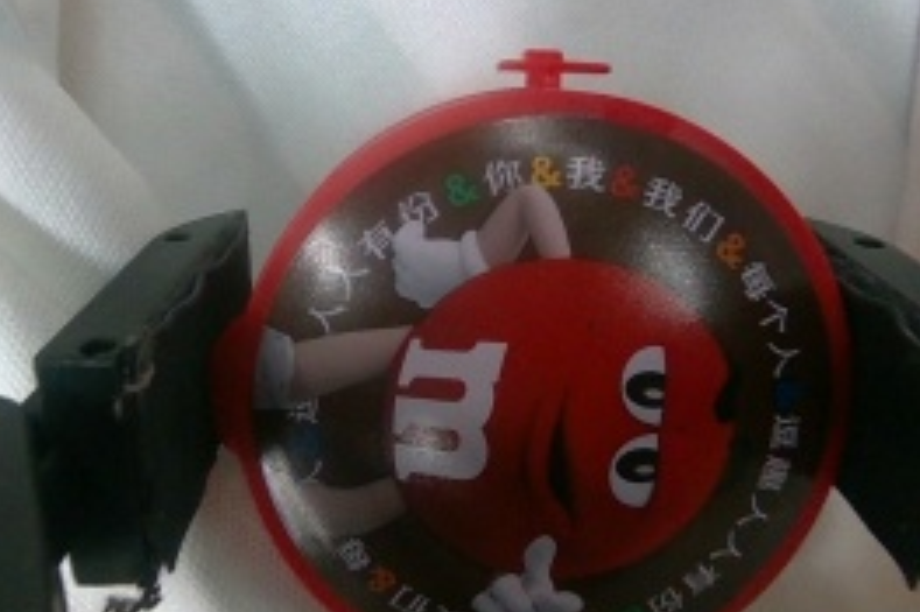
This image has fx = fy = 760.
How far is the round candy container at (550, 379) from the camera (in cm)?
7.0
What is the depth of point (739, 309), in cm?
6.9
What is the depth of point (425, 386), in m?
0.068
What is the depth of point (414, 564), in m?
0.070
